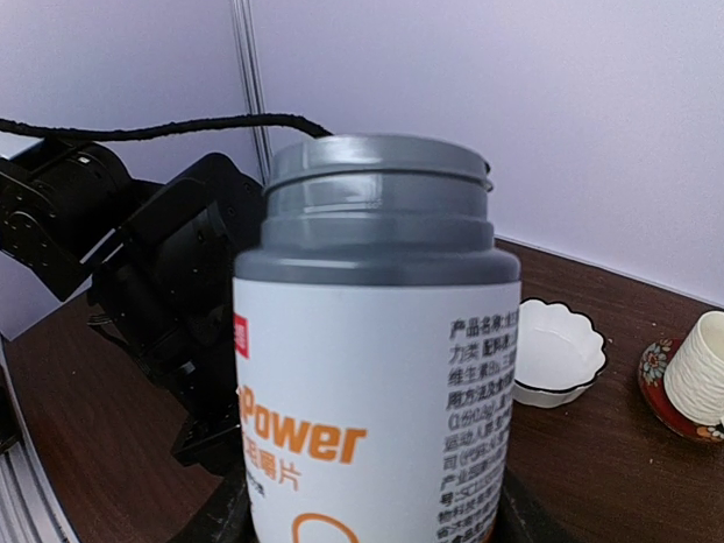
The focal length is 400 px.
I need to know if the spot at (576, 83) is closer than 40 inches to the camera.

yes

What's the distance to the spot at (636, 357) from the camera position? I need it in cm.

approx. 39.4 centimetres

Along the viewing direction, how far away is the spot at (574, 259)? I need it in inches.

approx. 22.6 inches

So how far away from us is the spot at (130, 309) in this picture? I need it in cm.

approx. 19.5 centimetres

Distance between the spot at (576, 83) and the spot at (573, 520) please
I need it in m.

approx. 0.542 metres

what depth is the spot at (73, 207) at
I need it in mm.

approx. 166 millimetres

